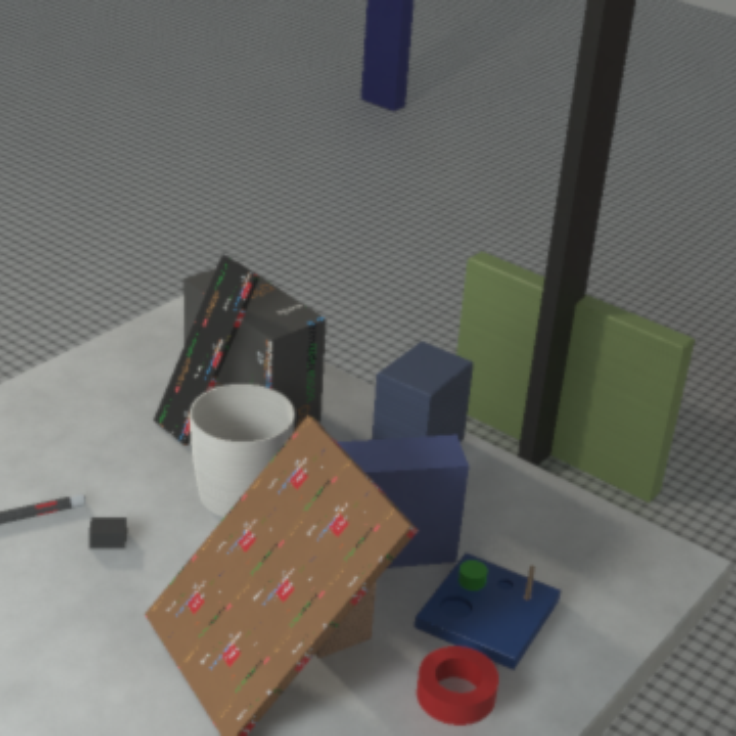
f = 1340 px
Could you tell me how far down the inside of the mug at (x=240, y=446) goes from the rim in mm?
72
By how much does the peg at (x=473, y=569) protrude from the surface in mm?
12
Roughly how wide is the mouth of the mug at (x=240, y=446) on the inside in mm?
77
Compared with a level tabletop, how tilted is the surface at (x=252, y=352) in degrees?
90
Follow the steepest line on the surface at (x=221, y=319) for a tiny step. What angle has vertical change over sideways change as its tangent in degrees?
63
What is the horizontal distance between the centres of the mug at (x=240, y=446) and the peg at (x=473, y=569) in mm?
207
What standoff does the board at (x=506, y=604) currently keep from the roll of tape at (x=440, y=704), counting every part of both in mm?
15
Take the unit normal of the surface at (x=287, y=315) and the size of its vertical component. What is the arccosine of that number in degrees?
0
